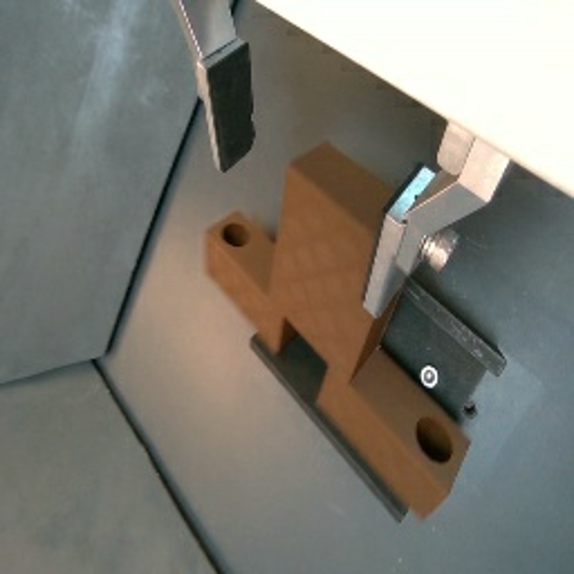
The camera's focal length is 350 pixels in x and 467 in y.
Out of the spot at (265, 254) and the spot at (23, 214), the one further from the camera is the spot at (23, 214).
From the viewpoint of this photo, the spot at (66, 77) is 28.0 cm away.
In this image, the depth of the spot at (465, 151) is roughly 8.5 cm.
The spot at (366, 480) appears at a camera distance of 19.8 cm.
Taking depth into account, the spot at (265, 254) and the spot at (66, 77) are 20.4 cm apart.
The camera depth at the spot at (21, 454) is 32.1 cm.
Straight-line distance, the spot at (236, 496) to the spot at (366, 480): 12.8 cm.
